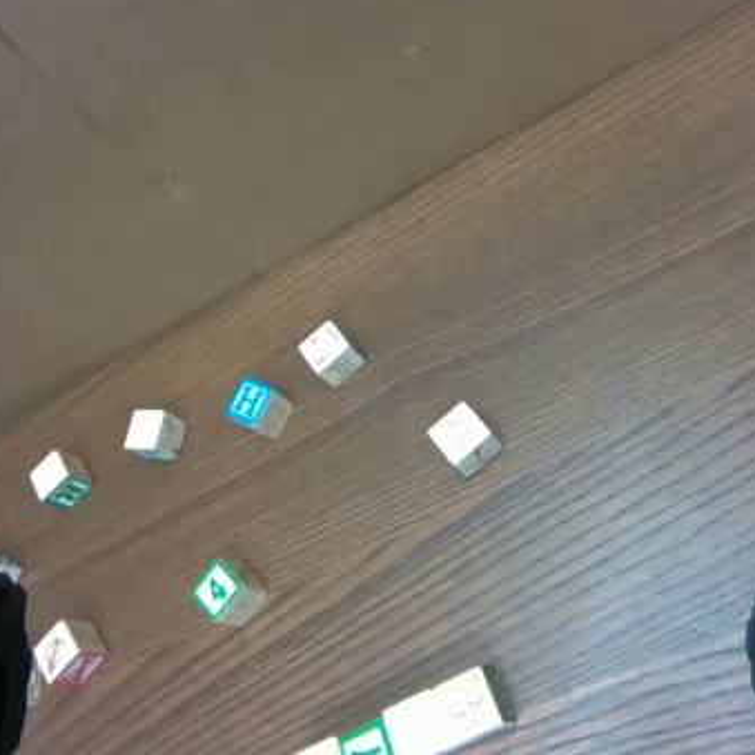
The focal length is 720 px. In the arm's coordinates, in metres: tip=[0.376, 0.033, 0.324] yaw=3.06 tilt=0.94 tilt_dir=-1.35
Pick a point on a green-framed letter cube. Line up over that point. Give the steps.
Green-framed letter cube: at (230, 595)
Where the gripper would land: (645, 680)
Gap right in the picture ≈ -0.241 m
Gap up in the picture ≈ 0.048 m
Picture right, in the arm's axes = (cos(yaw), sin(yaw)) = (cos(3.06), sin(3.06)) = (-0.997, 0.082)
Picture up, in the arm's axes = (-sin(yaw), cos(yaw)) = (-0.082, -0.997)
Move = gap right * picture right + gap up * picture up = -0.241 * (-0.997, 0.082) + 0.048 * (-0.082, -0.997) = (0.236, -0.068) m
New position = tip + move = (0.376, 0.033) + (0.236, -0.068) = (0.612, -0.035) m
Distance to move = sqrt(0.236^2 + (-0.068)^2) = 0.246 m
Lined up before the move (within 0.02 m)? 0.246 >= 0.02, so no
